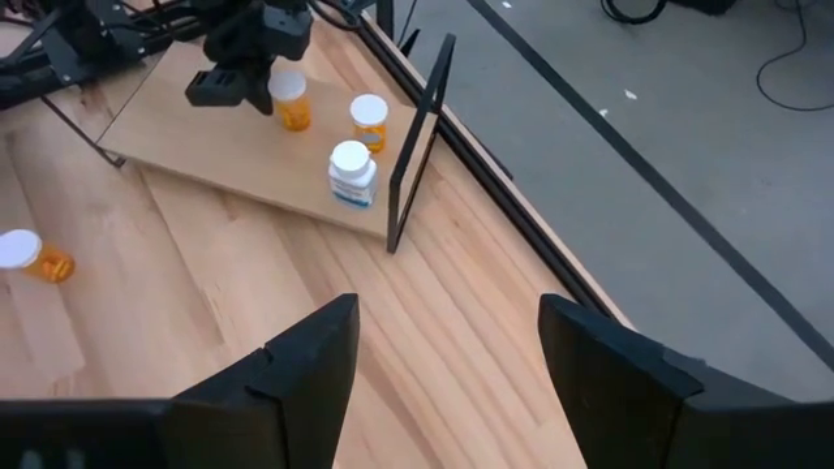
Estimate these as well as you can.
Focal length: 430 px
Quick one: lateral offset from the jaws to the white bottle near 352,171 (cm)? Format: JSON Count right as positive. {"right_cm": -8}
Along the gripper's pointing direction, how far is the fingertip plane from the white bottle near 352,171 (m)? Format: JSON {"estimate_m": 0.35}
